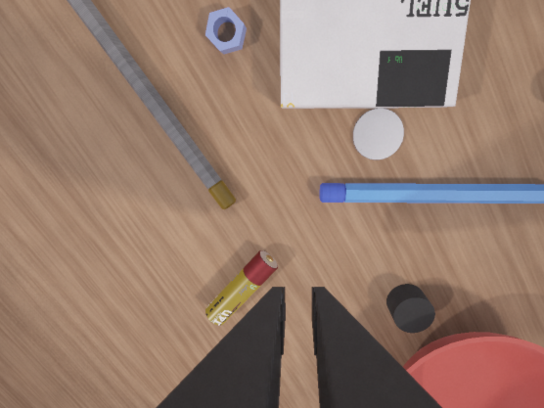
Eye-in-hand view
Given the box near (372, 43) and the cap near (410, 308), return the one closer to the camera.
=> the box
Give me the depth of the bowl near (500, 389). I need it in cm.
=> 19.1 cm
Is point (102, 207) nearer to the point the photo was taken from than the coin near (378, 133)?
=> no
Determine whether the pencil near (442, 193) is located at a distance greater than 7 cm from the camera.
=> yes
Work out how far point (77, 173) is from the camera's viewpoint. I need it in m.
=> 0.183 m
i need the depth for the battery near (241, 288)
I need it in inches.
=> 7.0 in
